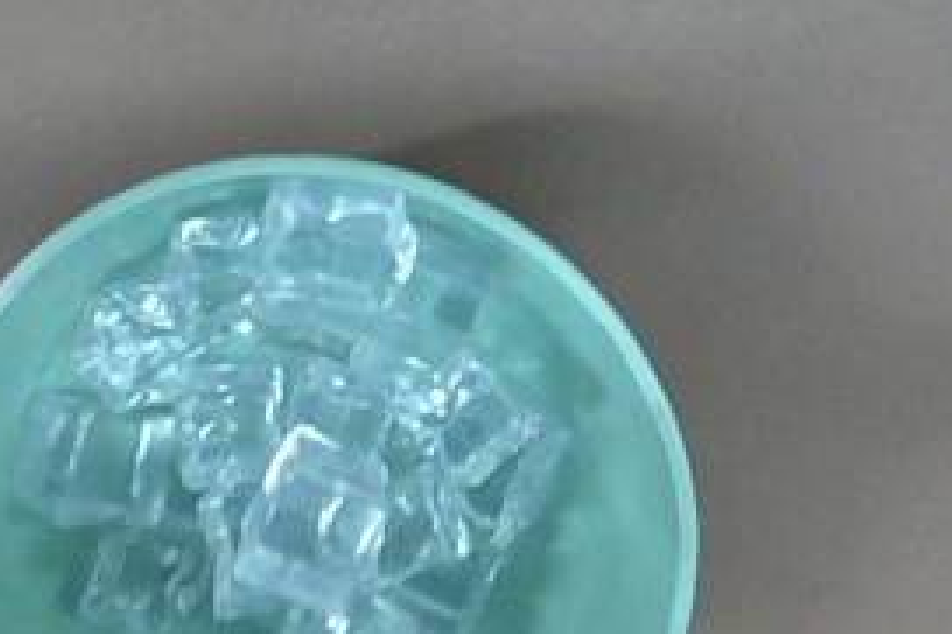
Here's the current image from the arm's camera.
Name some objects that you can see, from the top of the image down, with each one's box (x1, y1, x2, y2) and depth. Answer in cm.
clear ice cube: [256, 179, 420, 329]; 23.8 cm
clear ice cube: [161, 210, 262, 329]; 24.4 cm
clear ice cube: [77, 280, 203, 410]; 25.3 cm
clear ice cube: [413, 354, 542, 487]; 25.0 cm
clear ice cube: [175, 361, 287, 490]; 25.3 cm
clear ice cube: [287, 361, 399, 462]; 25.0 cm
clear ice cube: [14, 392, 158, 529]; 25.7 cm
clear ice cube: [231, 427, 385, 613]; 25.7 cm

